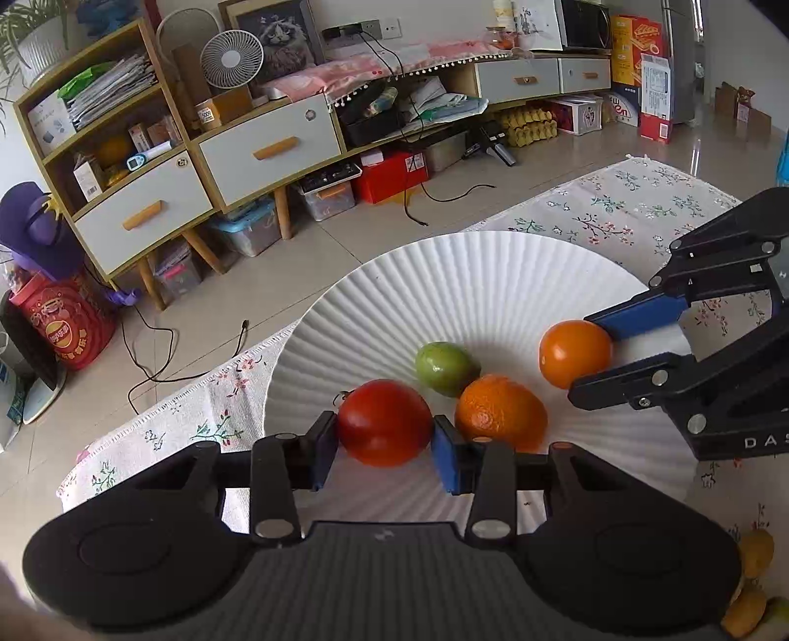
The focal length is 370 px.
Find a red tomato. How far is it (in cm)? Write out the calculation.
Location: (384, 421)
Edge pixels: (338, 423), (432, 423)
Span in pixels = 432 - 338 = 94 px
Physical span ≈ 3.8 cm
Distance = focal length * physical span / span in pixels = 370 * 3.8 / 94 = 15.0 cm
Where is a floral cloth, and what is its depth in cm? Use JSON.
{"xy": [626, 210], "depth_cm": 28.4}
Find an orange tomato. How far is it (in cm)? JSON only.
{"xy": [576, 348], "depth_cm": 14.1}
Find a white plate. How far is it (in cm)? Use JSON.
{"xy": [488, 292], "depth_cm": 20.9}
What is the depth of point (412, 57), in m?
0.861
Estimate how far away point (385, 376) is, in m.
0.192
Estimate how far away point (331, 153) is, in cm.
92.0
